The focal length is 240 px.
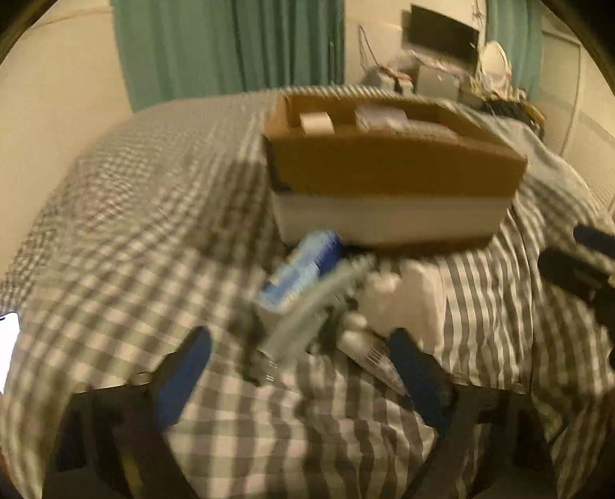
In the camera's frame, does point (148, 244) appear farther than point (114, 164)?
No

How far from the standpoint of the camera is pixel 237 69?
161.1cm

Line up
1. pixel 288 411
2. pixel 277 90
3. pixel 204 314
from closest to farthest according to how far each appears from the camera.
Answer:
pixel 288 411, pixel 204 314, pixel 277 90

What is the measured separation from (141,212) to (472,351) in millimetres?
356

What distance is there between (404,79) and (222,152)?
1805 mm

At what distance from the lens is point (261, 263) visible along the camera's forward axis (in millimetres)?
195

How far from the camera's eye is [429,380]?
70 millimetres

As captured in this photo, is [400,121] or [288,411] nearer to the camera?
[288,411]

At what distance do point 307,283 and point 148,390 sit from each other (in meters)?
0.10

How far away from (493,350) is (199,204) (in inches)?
13.29

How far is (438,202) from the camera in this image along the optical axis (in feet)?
0.52

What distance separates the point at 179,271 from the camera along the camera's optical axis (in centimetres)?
15.2

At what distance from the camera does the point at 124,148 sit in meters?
0.34

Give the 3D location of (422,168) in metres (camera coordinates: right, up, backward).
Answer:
(0.076, 0.054, -0.140)

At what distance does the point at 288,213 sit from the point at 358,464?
0.538 feet

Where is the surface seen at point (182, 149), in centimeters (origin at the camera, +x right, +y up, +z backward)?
(-22.9, 18.9, -37.5)

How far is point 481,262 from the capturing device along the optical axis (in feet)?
0.64

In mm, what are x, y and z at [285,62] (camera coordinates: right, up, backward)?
(-184, 1744, -1727)

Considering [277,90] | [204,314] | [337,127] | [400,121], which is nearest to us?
[204,314]

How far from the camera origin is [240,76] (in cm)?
171.2

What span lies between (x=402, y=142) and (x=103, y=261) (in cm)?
21.9

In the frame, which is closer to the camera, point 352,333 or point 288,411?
point 288,411

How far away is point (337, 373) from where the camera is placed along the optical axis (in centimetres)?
14.6
